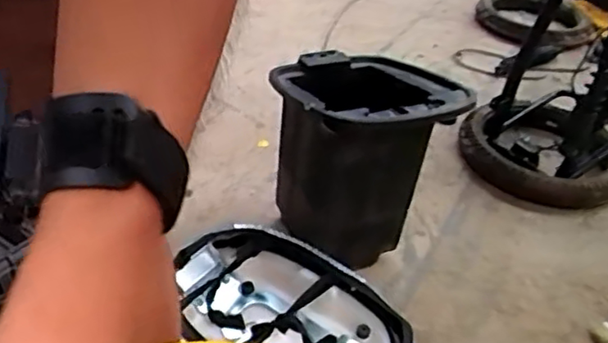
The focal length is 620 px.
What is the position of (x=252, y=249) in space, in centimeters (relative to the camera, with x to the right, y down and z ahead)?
(-7.5, 11.3, 91.4)

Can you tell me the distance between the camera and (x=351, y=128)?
2.833ft

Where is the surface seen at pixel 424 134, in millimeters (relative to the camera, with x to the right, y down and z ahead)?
(177, -55, 922)

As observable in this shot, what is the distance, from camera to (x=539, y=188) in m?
1.179

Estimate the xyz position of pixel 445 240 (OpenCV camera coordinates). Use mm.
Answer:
(256, 124, 1131)

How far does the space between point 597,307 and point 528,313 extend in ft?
0.394

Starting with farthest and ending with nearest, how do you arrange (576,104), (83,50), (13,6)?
(576,104), (13,6), (83,50)

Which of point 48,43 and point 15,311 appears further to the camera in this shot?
point 48,43

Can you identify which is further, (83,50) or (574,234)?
(574,234)

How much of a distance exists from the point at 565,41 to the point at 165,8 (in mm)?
1499

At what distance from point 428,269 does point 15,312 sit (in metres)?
0.955

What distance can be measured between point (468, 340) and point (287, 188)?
1.310 feet

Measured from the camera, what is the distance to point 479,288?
106.5cm

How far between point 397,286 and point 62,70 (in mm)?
837

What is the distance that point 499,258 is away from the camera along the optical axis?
1.118m

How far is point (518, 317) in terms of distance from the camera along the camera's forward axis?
1060 millimetres

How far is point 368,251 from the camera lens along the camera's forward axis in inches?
38.32

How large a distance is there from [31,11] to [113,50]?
0.209m

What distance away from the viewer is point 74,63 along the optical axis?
25.2cm

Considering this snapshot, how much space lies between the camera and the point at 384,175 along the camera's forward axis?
3.081ft

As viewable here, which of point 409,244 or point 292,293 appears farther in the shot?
point 409,244

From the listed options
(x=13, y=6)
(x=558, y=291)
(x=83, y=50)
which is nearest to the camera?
(x=83, y=50)

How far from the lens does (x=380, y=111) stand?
2.784 ft
